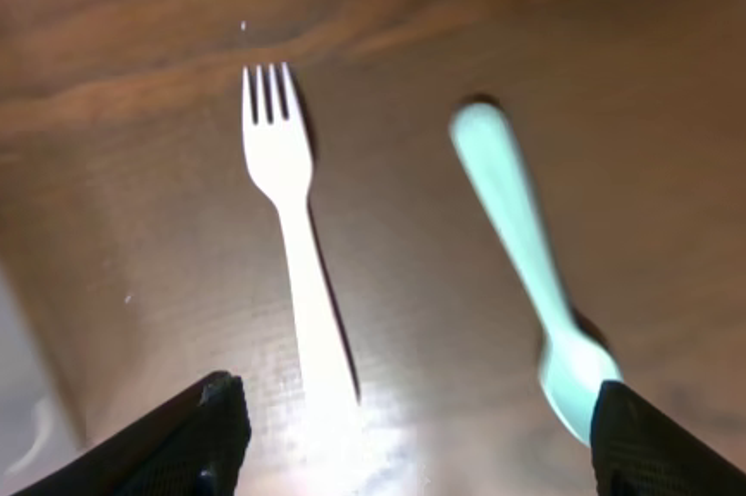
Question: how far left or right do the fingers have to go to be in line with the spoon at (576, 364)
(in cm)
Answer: Roughly 7.1 cm right.

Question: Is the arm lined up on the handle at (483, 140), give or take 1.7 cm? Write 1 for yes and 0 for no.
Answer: 0

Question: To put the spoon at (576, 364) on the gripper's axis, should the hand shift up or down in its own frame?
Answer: Move the gripper down.

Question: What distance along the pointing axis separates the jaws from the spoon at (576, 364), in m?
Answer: Around 0.123 m to go.

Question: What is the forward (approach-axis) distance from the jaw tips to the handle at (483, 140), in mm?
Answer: 145 mm.

